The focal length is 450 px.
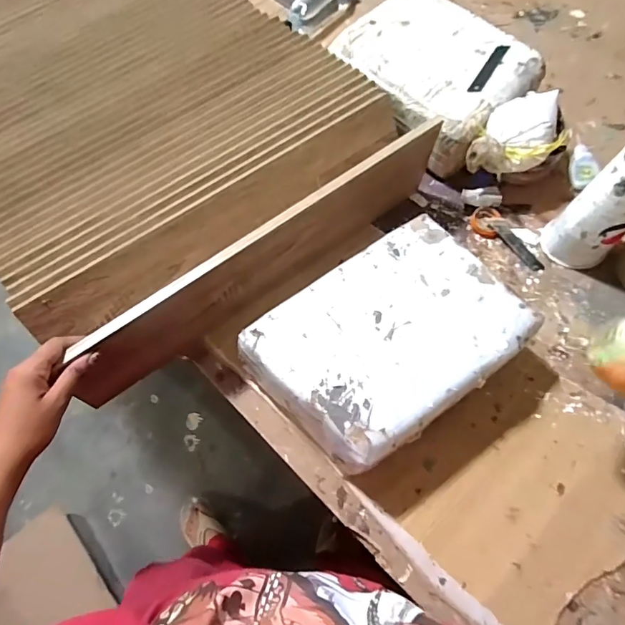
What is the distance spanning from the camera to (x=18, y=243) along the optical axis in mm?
528

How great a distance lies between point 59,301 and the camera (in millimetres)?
502

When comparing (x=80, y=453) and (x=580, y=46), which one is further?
(x=80, y=453)

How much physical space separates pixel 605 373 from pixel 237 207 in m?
0.434

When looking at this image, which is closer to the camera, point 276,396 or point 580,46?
point 276,396

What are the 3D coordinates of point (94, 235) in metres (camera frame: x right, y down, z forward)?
(-0.271, -0.095, 0.533)

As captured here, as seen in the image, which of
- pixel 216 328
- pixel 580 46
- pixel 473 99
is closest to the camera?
pixel 216 328

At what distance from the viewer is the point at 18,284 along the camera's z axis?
491 millimetres

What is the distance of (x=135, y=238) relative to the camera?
0.529 metres

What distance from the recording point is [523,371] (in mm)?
587

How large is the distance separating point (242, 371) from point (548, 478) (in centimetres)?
38.2

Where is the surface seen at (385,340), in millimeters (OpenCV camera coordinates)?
(77, 31, 491)

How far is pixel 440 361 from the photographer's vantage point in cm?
48.6

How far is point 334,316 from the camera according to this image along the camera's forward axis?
500mm

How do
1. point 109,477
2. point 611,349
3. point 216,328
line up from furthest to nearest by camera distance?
1. point 109,477
2. point 216,328
3. point 611,349

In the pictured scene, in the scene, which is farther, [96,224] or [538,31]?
[538,31]

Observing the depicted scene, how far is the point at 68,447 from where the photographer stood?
147.7 cm

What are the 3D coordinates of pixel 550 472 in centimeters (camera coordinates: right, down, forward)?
(27.5, 18.7, 54.0)

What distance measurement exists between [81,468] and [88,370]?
123.9 centimetres

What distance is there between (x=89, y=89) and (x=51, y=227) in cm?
23.5

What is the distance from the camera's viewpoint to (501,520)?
0.515 metres

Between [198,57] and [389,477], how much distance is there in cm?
65.0

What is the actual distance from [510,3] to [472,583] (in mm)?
954
